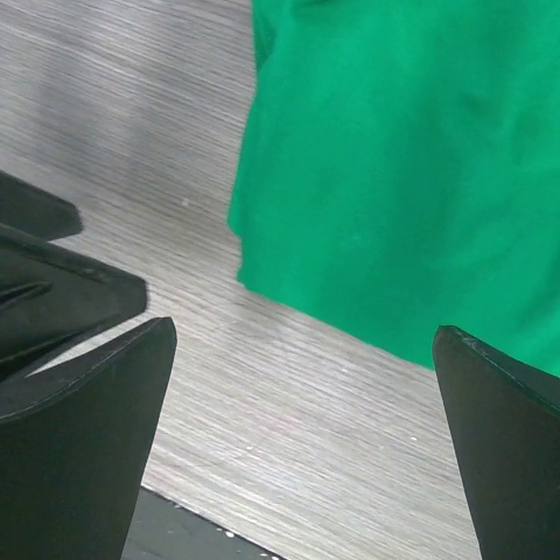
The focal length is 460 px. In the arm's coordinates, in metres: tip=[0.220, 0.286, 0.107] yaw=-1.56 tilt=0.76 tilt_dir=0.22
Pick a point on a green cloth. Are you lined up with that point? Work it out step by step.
Green cloth: at (462, 163)
Going straight down, the gripper lands at: (331, 298)
Gap right in the picture: about 0.056 m
Gap up in the picture: about 0.060 m
Picture right, in the arm's axes = (cos(yaw), sin(yaw)) = (cos(-1.56), sin(-1.56)) = (0.011, -1.000)
Picture up, in the arm's axes = (-sin(yaw), cos(yaw)) = (1.000, 0.011)
Move = gap right * picture right + gap up * picture up = 0.056 * (0.011, -1.000) + 0.060 * (1.000, 0.011) = (0.061, -0.055) m
Goal = tip + move = (0.220, 0.286) + (0.061, -0.055) = (0.281, 0.231) m
Length of the move = sqrt(0.061^2 + (-0.055)^2) = 0.082 m
Lined up (within 0.02 m)? 0.082 >= 0.02, so no
